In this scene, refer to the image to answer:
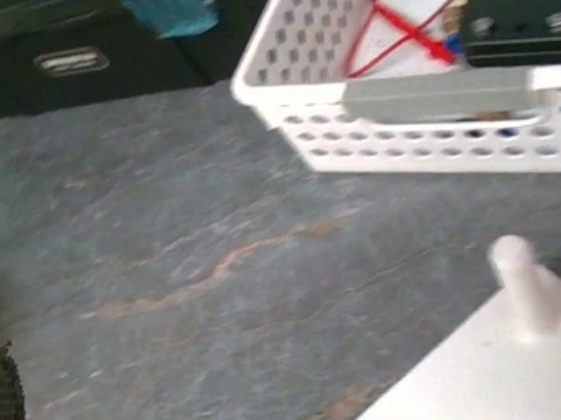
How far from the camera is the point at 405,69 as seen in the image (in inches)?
14.93

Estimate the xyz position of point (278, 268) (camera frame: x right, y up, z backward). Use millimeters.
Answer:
(-1, -30, -345)

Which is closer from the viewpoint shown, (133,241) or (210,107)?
(133,241)

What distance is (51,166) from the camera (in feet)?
1.608

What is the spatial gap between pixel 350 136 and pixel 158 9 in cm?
14.4

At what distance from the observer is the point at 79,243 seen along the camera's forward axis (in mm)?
427

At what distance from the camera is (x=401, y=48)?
1.279 ft

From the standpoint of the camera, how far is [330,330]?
0.312 metres

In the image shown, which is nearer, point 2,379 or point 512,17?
point 2,379

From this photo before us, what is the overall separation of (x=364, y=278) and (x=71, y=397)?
0.581 feet

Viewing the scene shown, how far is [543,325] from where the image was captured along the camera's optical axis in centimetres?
25.1

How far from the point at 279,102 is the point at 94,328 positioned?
18.2 centimetres

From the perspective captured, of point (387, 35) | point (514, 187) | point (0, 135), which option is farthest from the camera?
point (0, 135)

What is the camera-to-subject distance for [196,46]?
16.16 inches

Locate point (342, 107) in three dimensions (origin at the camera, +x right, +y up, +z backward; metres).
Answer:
(0.028, 0.048, -0.292)

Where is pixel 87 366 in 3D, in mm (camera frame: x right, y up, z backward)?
(-109, -88, -366)

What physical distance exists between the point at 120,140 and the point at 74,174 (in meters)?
0.043

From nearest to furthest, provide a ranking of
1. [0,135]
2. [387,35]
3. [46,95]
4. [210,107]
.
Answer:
[387,35], [210,107], [46,95], [0,135]

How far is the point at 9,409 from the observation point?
96 mm

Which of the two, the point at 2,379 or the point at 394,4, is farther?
the point at 394,4

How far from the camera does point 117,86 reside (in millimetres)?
475

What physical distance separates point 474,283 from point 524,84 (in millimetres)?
97

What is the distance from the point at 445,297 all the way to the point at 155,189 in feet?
0.687
